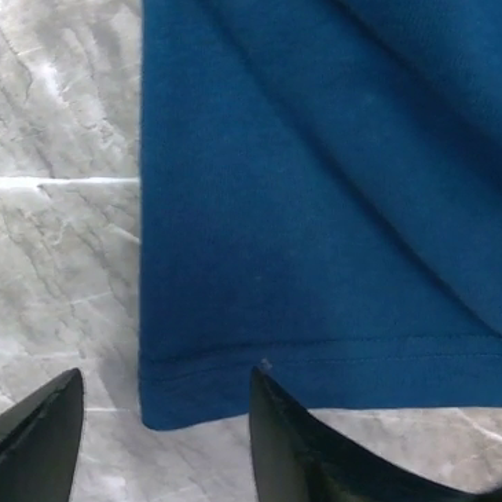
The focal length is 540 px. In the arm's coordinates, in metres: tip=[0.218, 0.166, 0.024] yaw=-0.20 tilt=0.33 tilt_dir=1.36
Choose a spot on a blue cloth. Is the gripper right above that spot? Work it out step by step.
Blue cloth: pixel (378, 164)
Spot straight below the gripper: (165, 356)
Offset right in the picture ≈ 0.052 m
Offset up in the picture ≈ 0.057 m
Picture right, in the arm's axes = (cos(yaw), sin(yaw)) = (cos(-0.20), sin(-0.20)) = (0.980, -0.199)
Picture up, in the arm's axes = (-sin(yaw), cos(yaw)) = (0.199, 0.980)
Move = offset right × picture right + offset up × picture up = 0.052 × (0.980, -0.199) + 0.057 × (0.199, 0.980) = (0.062, 0.046) m
Goal = tip + move = (0.218, 0.166) + (0.062, 0.046) = (0.280, 0.212) m
Distance to move = √(0.062² + 0.046²) = 0.077 m
Lined up (within 0.02 m)? 0.077 ≥ 0.02, so no
